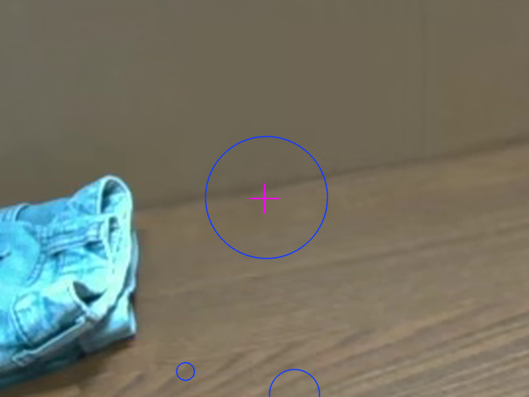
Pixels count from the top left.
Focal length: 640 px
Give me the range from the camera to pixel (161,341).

~42.4 cm

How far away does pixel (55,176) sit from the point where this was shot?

~60.5 cm

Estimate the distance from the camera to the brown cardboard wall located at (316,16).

~56.3 cm

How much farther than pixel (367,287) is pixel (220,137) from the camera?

~15.9 cm

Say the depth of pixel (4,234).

~51.2 cm

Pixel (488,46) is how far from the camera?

~59.2 cm

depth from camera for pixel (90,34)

~55.2 cm

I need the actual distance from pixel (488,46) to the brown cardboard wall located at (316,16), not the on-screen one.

~16.5 cm

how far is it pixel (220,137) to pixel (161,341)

~23.5 cm

